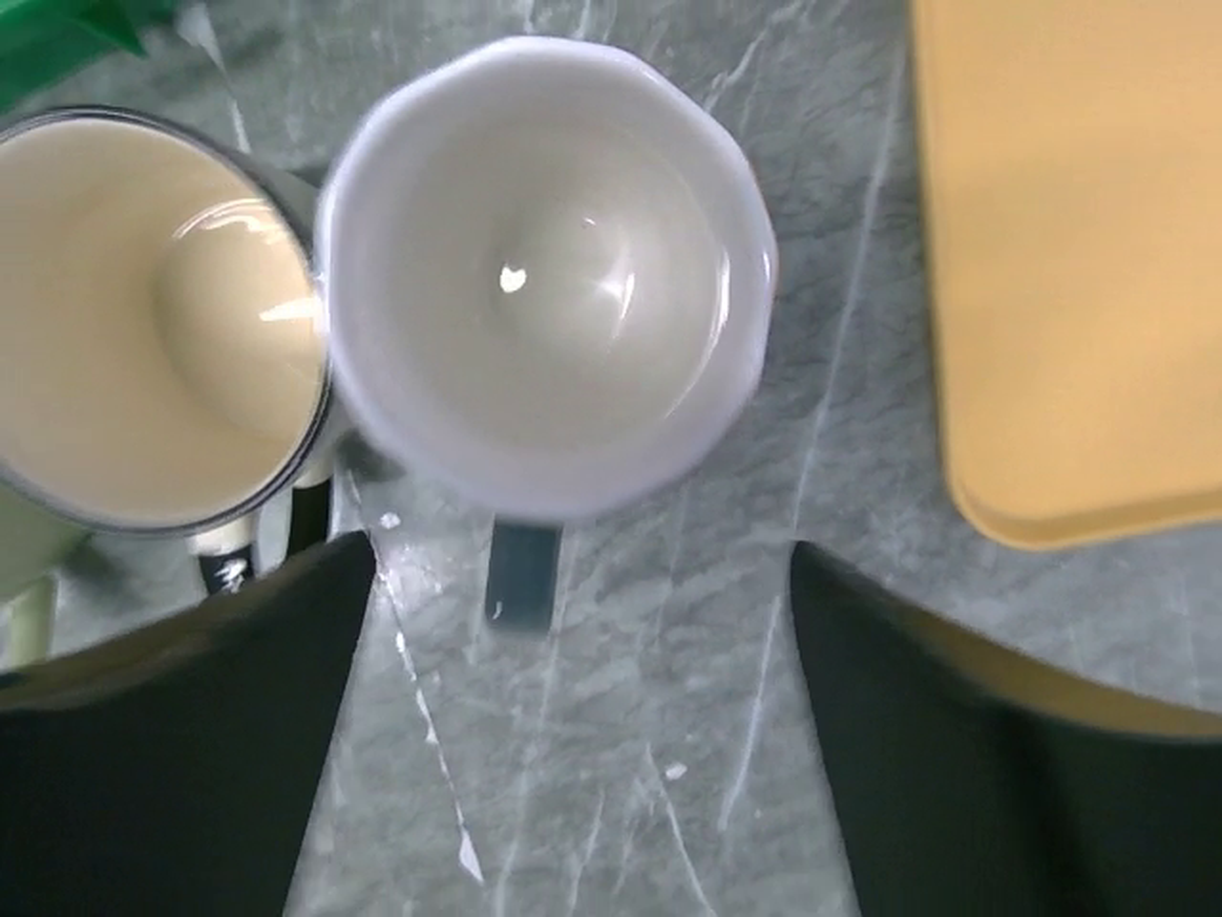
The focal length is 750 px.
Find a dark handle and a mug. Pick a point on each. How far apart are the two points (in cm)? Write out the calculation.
Dark handle: at (520, 574), depth: about 15.8 cm
Mug: at (550, 287), depth: about 24.0 cm
Offset in the image plane: about 8.0 cm
Depth offset = 24.0 - 15.8 = 8.2 cm
Total distance = sqrt(offset in the image plane^2 + depth offset^2) = sqrt(8.0^2 + 8.2^2) = 11.5 cm
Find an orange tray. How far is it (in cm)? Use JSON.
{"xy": [1070, 249], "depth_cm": 24.2}
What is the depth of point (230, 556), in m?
0.18
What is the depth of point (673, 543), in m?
0.26
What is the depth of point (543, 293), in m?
0.24
